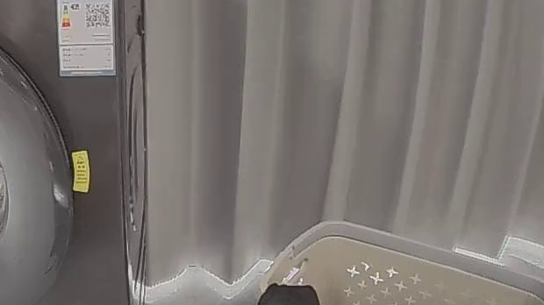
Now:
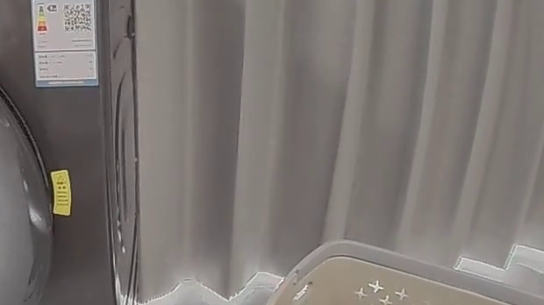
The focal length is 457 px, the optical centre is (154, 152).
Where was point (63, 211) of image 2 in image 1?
[82, 189]
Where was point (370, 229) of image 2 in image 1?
[367, 217]
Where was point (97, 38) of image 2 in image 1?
[114, 34]
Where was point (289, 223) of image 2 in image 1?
[290, 213]
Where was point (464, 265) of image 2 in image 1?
[456, 253]
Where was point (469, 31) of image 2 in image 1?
[461, 30]
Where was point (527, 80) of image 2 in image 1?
[518, 77]
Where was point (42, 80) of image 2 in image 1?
[65, 70]
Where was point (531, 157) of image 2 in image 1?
[522, 151]
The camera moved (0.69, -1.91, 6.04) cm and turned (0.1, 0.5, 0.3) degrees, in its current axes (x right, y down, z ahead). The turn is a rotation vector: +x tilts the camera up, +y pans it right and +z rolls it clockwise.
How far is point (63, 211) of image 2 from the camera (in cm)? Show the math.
Same point in image 1: (82, 189)
Lens distortion: small
Corrected for the turn = (82, 189) rotated by (-0.1, -0.5, -0.3) degrees = (78, 190)
Disparity in y = 190 − 211 = -21 px
Pixels from centre = 190 − 152 = 38 px
Depth = (focal length × move down − pixels from centre × move ahead) ÷ disparity = (457 × (-1.91) − 38 × 6.04) ÷ (-21) = (-872.87 − 229.52) ÷ (-21) = -1102.39 ÷ (-21) = 52.5 cm
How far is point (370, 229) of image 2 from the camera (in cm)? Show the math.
Same point in image 1: (367, 217)
Lens distortion: too large to triangulate
Depth by eye ≈ 105.1 cm
